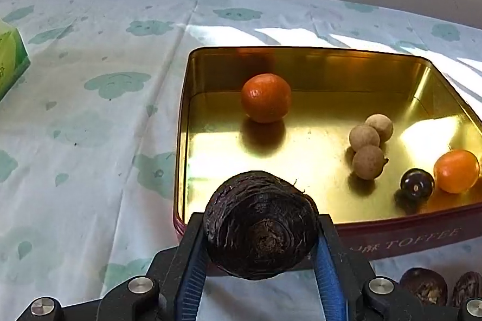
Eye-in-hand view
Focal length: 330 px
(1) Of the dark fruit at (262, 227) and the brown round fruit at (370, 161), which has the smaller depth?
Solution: The dark fruit
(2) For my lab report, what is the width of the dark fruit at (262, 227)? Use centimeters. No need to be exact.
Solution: About 4 centimeters
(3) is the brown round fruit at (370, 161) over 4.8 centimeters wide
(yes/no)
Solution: No
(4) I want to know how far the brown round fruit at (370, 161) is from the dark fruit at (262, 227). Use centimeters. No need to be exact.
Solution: About 15 centimeters
